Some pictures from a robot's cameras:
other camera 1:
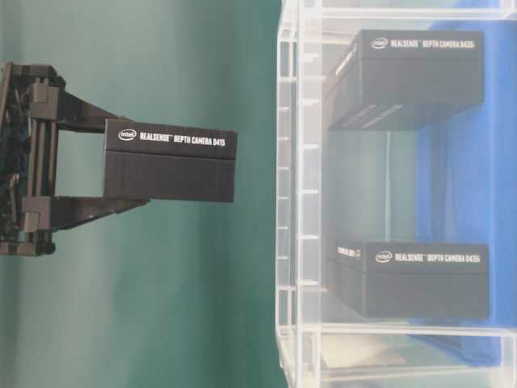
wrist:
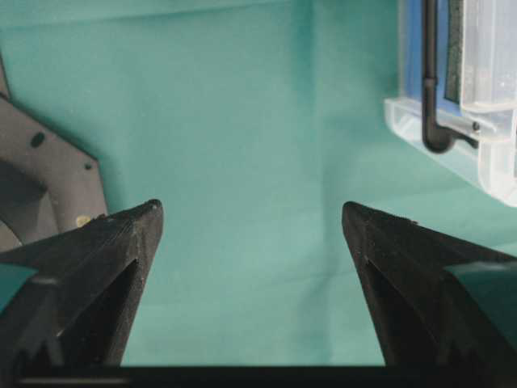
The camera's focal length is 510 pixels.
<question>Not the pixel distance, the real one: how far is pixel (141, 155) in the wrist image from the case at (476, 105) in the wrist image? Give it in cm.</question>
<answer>The segment joining pixel (141, 155) in the wrist image and the case at (476, 105) in the wrist image has a length of 24.9 cm.</answer>
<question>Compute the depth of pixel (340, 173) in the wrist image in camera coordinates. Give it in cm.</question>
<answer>Pixel (340, 173) in the wrist image lies at roughly 44.4 cm from the camera.</answer>
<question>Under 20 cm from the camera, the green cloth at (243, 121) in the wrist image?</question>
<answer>no</answer>
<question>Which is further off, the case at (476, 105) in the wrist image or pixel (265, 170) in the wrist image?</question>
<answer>Between the case at (476, 105) in the wrist image and pixel (265, 170) in the wrist image, the object deeper in the scene is pixel (265, 170) in the wrist image.</answer>
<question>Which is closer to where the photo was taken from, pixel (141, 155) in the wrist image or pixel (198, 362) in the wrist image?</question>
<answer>Of pixel (141, 155) in the wrist image and pixel (198, 362) in the wrist image, the shallower in depth is pixel (141, 155) in the wrist image.</answer>
